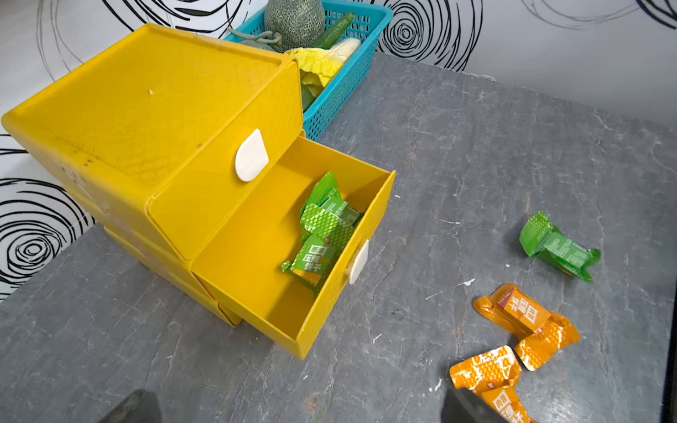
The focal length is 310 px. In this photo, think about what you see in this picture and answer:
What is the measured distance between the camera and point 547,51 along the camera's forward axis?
63.2 cm

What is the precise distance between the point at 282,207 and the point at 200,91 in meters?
0.149

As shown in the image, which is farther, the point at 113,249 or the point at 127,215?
the point at 113,249

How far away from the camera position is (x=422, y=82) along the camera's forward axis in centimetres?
65.3

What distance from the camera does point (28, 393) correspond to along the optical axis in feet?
1.007

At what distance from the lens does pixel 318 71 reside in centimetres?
50.5

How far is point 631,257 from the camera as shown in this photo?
0.424 meters

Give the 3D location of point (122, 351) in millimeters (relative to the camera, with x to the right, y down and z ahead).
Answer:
(-267, 162, 339)

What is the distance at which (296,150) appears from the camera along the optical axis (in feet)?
1.193

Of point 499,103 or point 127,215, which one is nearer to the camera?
point 127,215

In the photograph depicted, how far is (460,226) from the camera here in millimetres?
450

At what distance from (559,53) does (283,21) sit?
504 mm

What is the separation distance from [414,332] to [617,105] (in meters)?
0.578

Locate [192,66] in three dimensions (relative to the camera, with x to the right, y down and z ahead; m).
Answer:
(-0.142, -0.131, 0.286)

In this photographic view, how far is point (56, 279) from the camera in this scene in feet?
1.287

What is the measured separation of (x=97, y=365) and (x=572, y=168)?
70.3 cm

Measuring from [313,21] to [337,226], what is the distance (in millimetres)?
438

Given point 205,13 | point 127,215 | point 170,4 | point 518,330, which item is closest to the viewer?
point 127,215

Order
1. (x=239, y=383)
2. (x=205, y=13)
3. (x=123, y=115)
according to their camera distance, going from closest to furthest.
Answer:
(x=123, y=115) → (x=239, y=383) → (x=205, y=13)

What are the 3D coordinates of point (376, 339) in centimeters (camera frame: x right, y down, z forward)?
(4.1, 14.0, 35.7)

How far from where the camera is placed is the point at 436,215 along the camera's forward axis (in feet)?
1.512

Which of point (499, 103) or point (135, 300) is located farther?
point (499, 103)

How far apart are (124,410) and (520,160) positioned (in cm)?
57.5
